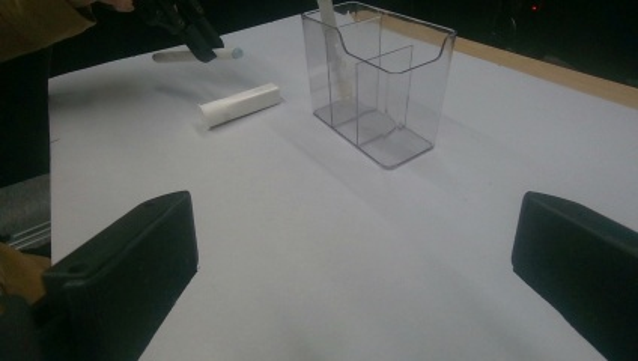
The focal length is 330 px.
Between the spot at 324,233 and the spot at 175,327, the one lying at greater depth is the spot at 324,233.
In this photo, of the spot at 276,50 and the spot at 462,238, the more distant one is the spot at 276,50.
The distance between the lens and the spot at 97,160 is 316 mm.
